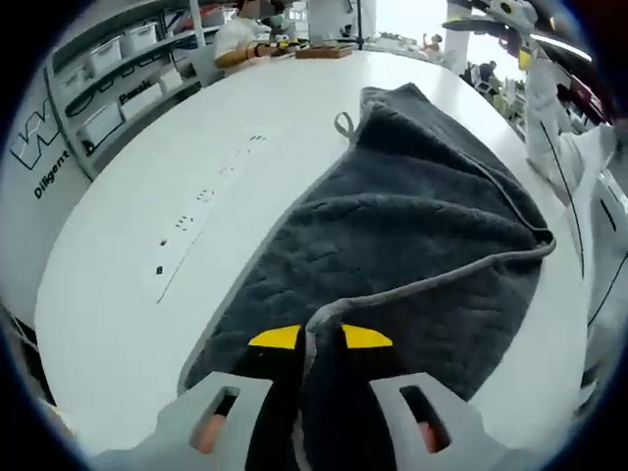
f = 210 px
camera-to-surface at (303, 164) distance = 23.5 cm
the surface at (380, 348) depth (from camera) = 8.3 cm
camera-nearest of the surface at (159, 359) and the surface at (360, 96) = the surface at (159, 359)
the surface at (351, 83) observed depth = 44.2 cm
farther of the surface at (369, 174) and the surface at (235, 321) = the surface at (369, 174)
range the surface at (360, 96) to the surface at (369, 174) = 28.1 cm
